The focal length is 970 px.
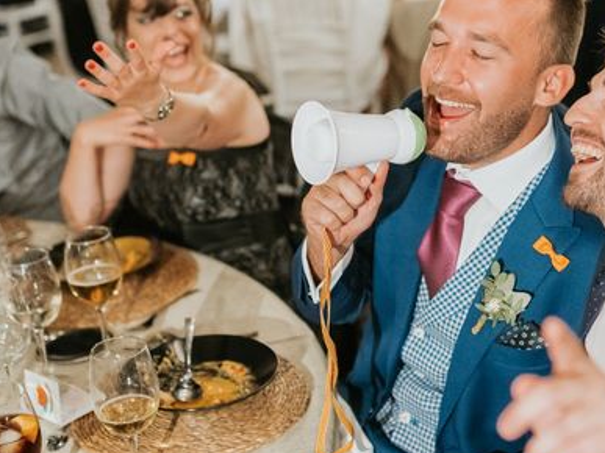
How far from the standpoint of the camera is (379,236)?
191cm

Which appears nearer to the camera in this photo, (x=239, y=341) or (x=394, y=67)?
(x=239, y=341)

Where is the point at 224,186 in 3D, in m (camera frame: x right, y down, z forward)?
(-0.20, -0.10, 2.52)

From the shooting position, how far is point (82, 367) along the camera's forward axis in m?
1.78

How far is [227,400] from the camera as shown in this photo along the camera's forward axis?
1573 millimetres

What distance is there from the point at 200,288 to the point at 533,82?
825 millimetres

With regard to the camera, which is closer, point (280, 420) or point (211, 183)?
point (280, 420)

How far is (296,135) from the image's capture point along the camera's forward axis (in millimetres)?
1451

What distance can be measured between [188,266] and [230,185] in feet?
1.40

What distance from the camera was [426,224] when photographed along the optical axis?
1872mm

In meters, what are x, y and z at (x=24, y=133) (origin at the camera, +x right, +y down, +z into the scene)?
(-0.83, -0.28, 2.92)

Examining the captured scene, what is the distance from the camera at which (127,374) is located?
140 centimetres

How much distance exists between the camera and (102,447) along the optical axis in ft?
4.97

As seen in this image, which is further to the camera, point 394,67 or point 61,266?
point 394,67

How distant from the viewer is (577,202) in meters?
1.50

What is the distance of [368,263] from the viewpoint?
1987 millimetres

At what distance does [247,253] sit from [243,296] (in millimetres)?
518

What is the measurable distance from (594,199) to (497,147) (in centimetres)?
33

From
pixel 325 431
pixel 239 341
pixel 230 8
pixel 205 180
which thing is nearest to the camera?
pixel 325 431

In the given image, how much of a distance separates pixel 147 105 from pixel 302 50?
2.60 metres

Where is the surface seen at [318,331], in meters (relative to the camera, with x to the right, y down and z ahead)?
(0.04, 0.27, 2.46)

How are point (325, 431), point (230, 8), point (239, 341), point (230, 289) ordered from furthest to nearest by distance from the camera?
point (230, 8) > point (230, 289) > point (239, 341) > point (325, 431)

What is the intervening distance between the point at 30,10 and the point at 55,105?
14.5ft
